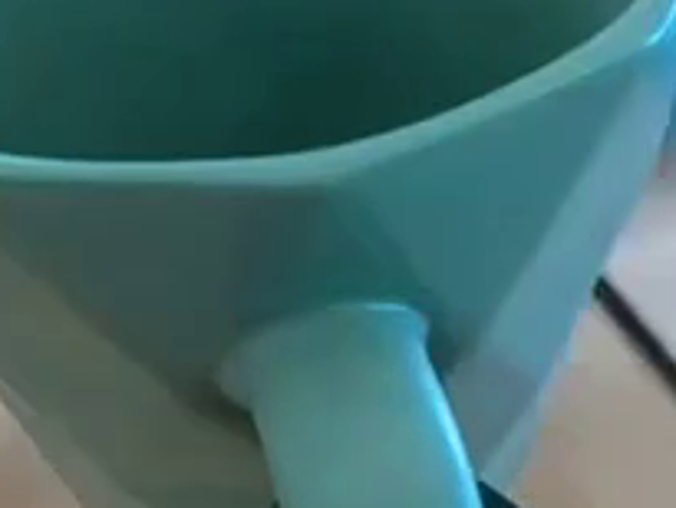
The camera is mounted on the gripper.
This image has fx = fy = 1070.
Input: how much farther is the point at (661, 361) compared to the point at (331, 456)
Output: 387 millimetres.
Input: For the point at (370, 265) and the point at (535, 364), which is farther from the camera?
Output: The point at (535, 364).
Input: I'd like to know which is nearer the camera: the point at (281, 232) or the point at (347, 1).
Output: The point at (281, 232).
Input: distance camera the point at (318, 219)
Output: 76 millimetres.
